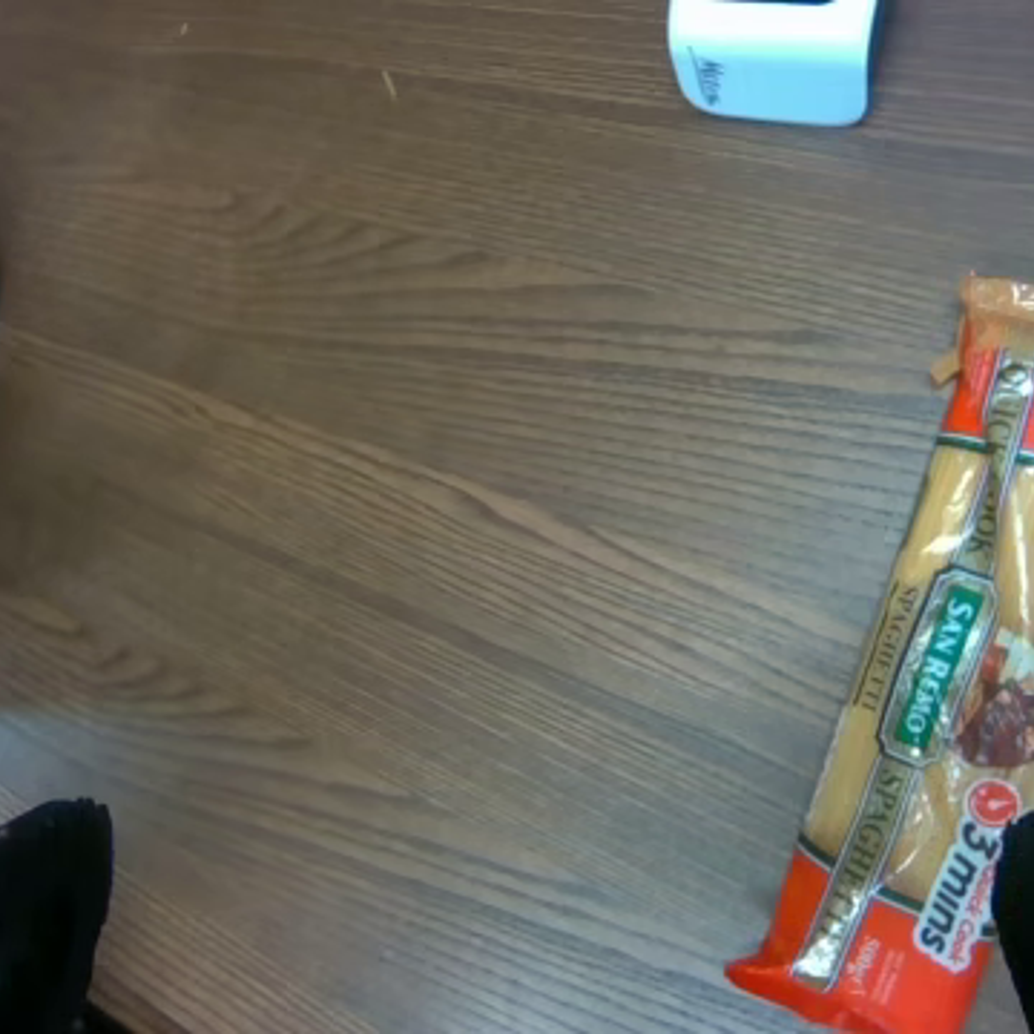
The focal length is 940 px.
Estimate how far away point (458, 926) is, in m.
0.469
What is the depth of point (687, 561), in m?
0.444
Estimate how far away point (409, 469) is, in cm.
50.6
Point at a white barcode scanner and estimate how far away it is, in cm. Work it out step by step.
Location: (771, 56)
Opposite edges: (676, 63), (871, 63)
Apparent span = 871 - 676 = 195 px
Physical span: about 8.8 cm
Depth = focal length * physical span / apparent span = 940 * 8.8 / 195 = 42.4 cm
